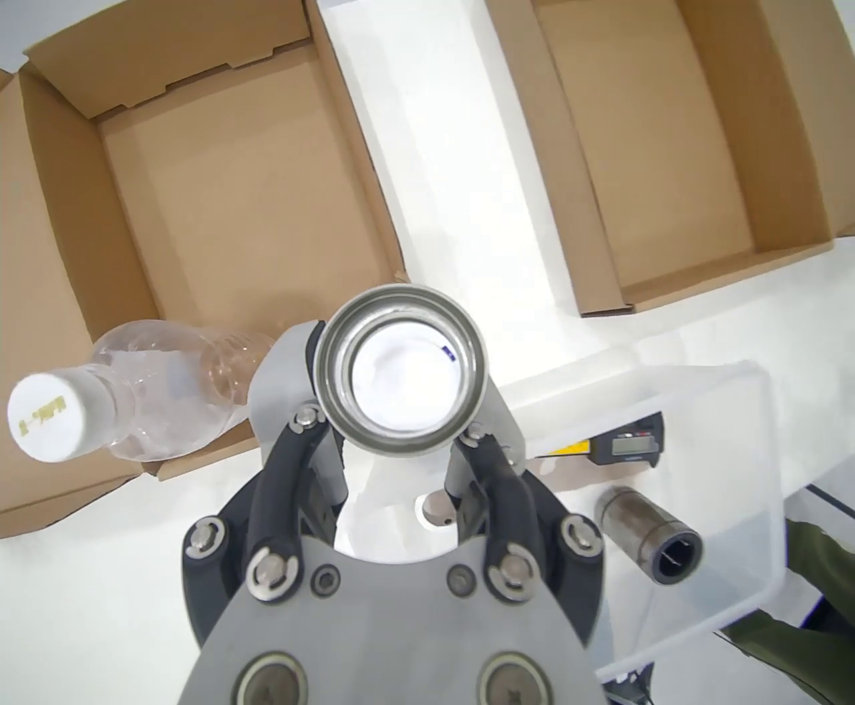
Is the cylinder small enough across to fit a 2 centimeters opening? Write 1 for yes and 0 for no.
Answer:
0
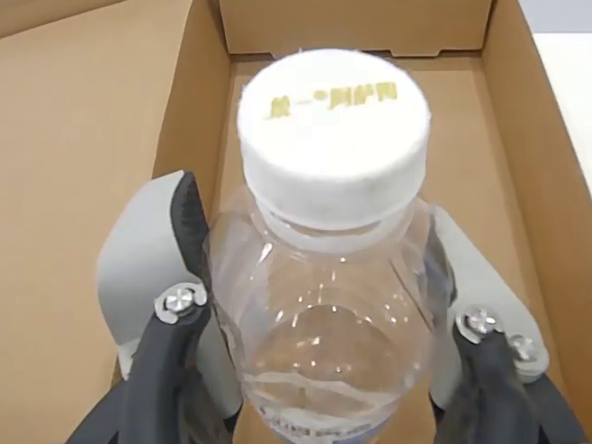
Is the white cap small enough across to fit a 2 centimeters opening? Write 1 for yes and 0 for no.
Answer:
0
